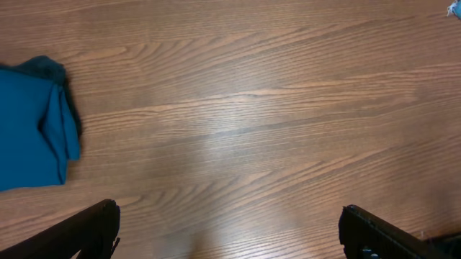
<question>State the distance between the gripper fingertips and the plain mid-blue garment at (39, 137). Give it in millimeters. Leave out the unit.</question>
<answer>357</answer>
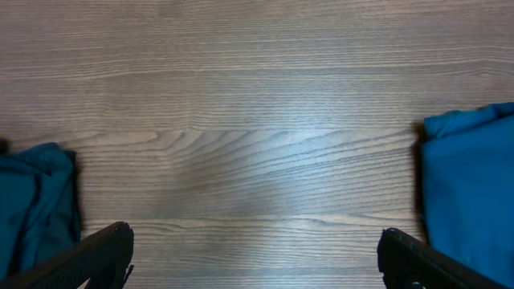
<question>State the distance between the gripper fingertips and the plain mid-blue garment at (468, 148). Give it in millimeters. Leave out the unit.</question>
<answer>383</answer>
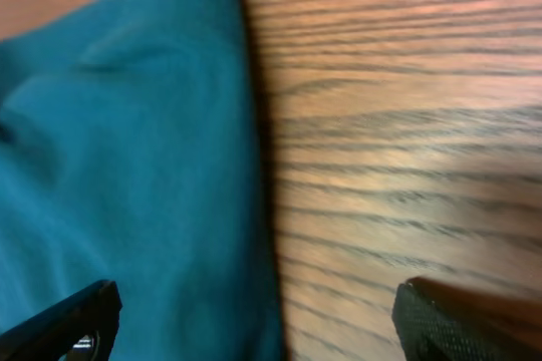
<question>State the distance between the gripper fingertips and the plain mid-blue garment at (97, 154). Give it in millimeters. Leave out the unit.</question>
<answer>110</answer>
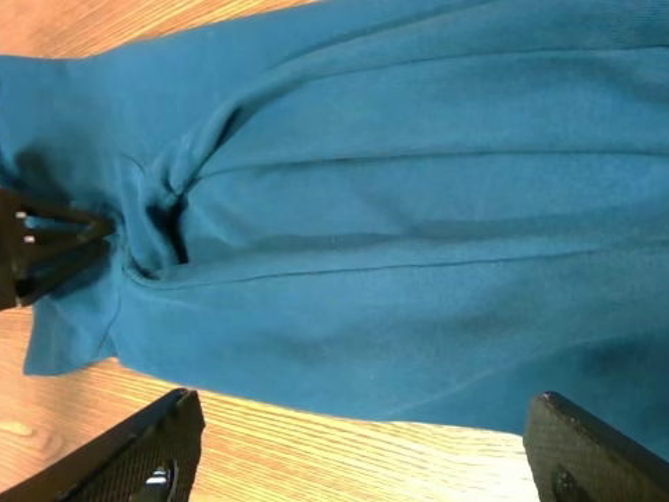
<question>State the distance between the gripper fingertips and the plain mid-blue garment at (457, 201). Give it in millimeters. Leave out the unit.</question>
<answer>165</answer>
